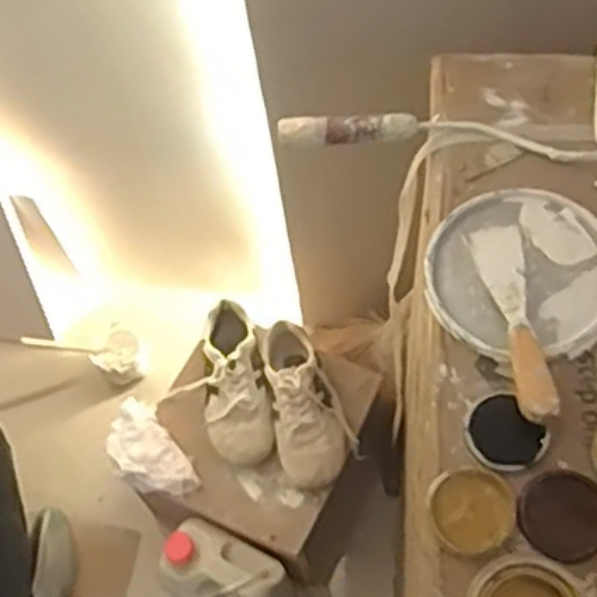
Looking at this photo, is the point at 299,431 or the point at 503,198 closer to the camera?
the point at 503,198

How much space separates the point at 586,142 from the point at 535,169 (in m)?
0.049

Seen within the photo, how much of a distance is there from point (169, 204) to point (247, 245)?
0.161 m

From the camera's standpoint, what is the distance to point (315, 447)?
1267 mm

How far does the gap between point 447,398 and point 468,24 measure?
0.485 m

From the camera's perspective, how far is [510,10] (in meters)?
0.920

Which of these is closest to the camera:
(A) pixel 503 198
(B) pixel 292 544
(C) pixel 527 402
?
(C) pixel 527 402

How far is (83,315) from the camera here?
1648 mm

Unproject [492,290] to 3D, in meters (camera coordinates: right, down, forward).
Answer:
(0.150, -0.007, 0.666)

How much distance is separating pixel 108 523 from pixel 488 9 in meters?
1.073

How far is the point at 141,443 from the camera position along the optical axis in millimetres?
1329

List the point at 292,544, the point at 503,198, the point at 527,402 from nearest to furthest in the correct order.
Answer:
the point at 527,402 < the point at 503,198 < the point at 292,544

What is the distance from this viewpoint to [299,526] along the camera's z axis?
1.249 meters

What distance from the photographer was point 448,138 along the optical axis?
0.760m

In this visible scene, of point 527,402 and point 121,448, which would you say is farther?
point 121,448

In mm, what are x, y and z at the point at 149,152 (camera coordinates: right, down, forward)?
(-248, -245, 1497)

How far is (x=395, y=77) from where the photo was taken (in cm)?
100.3

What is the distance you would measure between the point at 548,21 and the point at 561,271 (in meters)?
0.366

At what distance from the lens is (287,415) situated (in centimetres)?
127.5

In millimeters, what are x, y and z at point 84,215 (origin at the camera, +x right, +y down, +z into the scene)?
(-368, -143, 1554)

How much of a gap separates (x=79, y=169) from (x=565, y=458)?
109.6 cm

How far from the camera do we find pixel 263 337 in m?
1.339
